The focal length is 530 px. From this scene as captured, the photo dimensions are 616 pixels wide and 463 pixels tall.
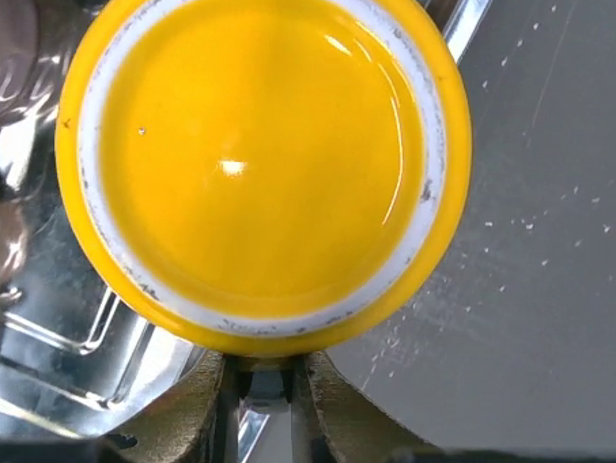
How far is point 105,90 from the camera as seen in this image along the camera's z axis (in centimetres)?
9.6

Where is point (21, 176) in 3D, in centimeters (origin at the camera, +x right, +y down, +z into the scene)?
(-12.2, -2.3, 22.2)

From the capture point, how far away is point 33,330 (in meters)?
0.236

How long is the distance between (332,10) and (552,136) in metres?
0.161

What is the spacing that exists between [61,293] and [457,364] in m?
0.183

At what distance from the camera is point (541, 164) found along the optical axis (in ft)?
0.745

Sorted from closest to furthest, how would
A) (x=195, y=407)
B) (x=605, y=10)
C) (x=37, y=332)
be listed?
(x=195, y=407)
(x=605, y=10)
(x=37, y=332)

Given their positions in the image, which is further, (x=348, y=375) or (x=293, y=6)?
(x=348, y=375)

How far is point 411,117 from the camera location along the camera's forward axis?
10.0 centimetres

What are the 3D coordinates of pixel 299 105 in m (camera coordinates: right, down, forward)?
(-0.002, -0.023, 0.099)

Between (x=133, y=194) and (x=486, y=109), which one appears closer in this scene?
(x=133, y=194)

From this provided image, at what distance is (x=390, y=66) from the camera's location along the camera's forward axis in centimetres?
9.8

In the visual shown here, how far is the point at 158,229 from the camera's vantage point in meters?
0.103

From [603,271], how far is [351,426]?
200 mm

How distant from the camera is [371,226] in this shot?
0.104 m

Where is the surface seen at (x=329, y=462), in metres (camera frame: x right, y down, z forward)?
(0.003, 0.027, 0.061)

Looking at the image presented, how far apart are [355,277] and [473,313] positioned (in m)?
0.152

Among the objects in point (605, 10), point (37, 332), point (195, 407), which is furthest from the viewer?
point (37, 332)

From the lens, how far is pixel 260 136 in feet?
0.328

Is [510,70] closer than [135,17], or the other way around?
[135,17]

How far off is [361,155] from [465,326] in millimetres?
163

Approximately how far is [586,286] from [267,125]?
196 millimetres

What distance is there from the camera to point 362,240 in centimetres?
10.5
